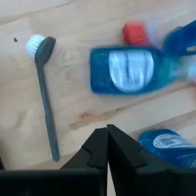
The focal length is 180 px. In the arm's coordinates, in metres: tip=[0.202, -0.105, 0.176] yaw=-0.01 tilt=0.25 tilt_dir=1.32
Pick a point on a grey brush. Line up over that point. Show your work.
Grey brush: at (46, 98)
Going straight down, the gripper lands at: (87, 99)
Error right in the picture ≈ -0.069 m
Error up in the picture ≈ 0.004 m
Picture right, in the arm's axes = (cos(yaw), sin(yaw)) = (cos(-0.01), sin(-0.01)) = (1.000, -0.010)
Picture up, in the arm's axes = (-sin(yaw), cos(yaw)) = (0.010, 1.000)
Move = error right * picture right + error up * picture up = -0.069 * (1.000, -0.010) + 0.004 * (0.010, 1.000) = (-0.069, 0.005) m
Goal = tip + move = (0.202, -0.105) + (-0.069, 0.005) = (0.133, -0.100) m
Distance to move = sqrt((-0.069)^2 + 0.005^2) = 0.069 m
Already lined up (within 0.02 m)? 0.069 >= 0.02, so no
